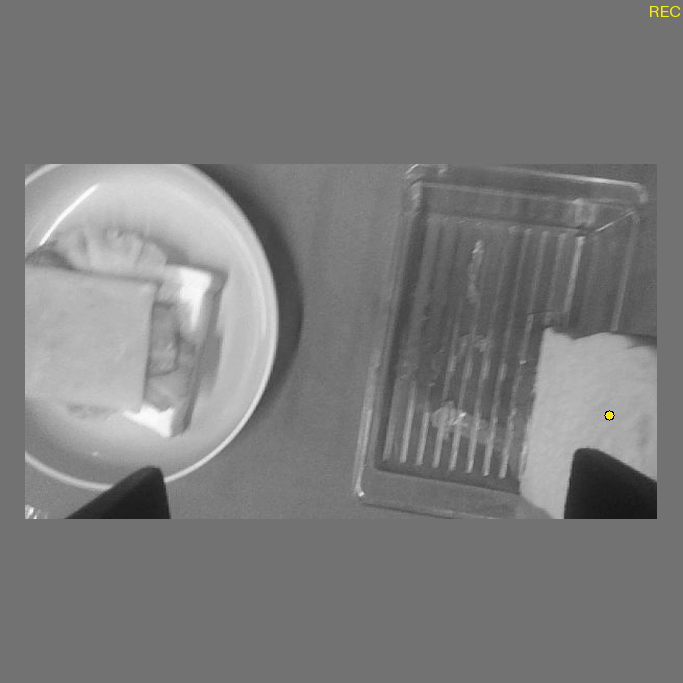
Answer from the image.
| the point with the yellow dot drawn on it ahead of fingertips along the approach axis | 0.119 m |
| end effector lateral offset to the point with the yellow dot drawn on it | right: 0.121 m |
